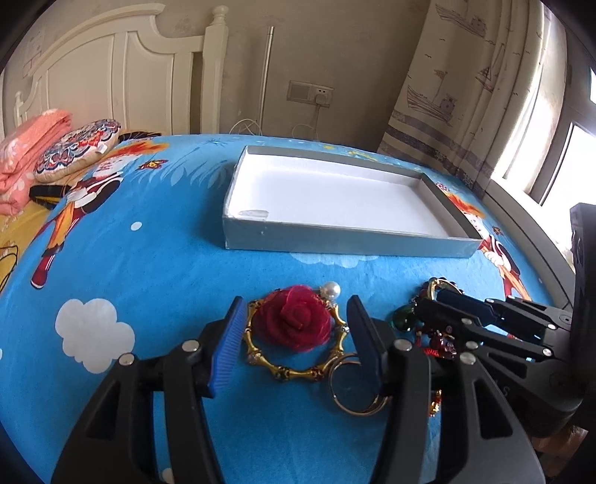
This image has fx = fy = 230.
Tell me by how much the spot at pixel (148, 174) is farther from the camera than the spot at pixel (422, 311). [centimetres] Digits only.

11.5

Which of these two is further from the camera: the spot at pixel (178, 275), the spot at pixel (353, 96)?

spot at pixel (353, 96)

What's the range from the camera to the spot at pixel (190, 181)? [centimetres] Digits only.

26.4

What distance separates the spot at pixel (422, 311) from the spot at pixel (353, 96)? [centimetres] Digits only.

92.7

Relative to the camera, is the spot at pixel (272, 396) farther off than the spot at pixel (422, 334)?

No.

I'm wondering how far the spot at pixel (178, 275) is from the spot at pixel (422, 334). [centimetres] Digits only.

19.9

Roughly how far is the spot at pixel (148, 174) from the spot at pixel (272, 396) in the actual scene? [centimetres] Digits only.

30.9

